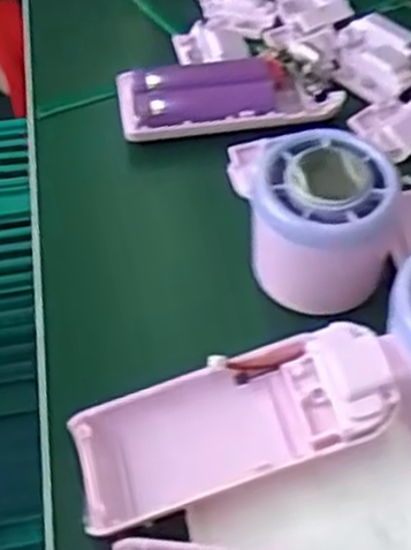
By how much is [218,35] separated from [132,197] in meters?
0.154

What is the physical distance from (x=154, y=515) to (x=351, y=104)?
22.4cm

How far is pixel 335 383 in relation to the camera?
28.9 cm

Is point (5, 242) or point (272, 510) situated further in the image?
point (5, 242)

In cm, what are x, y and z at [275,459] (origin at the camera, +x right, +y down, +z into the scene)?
(2.3, 5.8, 28.1)

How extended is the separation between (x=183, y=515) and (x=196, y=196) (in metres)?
0.334

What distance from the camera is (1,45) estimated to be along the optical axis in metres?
0.990

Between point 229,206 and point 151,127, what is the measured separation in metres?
0.221

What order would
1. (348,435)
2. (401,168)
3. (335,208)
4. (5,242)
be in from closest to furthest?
(348,435) → (335,208) → (401,168) → (5,242)

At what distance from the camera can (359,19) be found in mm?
450

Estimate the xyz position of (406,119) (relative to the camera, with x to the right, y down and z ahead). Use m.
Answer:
(0.098, -0.075, 0.410)

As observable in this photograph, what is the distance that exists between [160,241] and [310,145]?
0.284 meters

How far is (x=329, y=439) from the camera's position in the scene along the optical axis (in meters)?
0.285

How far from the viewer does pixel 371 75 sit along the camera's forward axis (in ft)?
1.407

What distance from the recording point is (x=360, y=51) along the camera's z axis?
0.442 metres

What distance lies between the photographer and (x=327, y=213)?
1.031 feet

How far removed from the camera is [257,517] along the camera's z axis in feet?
0.965

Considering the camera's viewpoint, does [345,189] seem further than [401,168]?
No

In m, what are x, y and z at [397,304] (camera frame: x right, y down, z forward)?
(0.065, 0.010, 0.290)

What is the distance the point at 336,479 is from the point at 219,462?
1.75 inches

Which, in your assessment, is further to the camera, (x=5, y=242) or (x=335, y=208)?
(x=5, y=242)

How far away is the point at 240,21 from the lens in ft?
1.504

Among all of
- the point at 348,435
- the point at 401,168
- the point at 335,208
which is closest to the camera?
the point at 348,435
